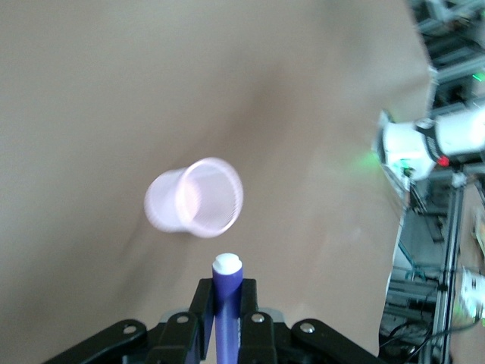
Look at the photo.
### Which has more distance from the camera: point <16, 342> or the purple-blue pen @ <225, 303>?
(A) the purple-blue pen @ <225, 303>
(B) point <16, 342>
B

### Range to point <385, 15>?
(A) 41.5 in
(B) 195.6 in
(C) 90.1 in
A

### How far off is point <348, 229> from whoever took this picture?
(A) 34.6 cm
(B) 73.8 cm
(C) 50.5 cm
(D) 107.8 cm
B

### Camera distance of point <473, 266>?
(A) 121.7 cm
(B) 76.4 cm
A

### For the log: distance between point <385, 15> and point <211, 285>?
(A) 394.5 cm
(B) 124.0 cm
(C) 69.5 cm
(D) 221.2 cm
B

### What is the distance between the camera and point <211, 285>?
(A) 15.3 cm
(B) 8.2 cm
A

